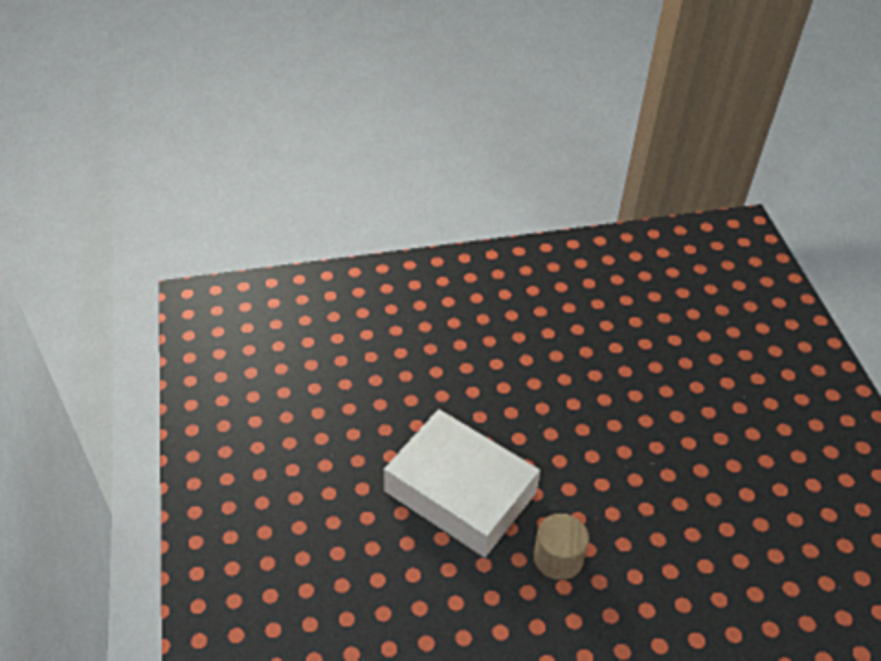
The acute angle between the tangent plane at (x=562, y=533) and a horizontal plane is 0°.
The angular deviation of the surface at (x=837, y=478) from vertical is 90°.
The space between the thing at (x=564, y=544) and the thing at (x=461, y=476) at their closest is 38 millimeters.
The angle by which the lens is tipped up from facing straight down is 41°.
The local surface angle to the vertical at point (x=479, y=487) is 90°.
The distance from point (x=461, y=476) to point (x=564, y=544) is 139 millimeters.
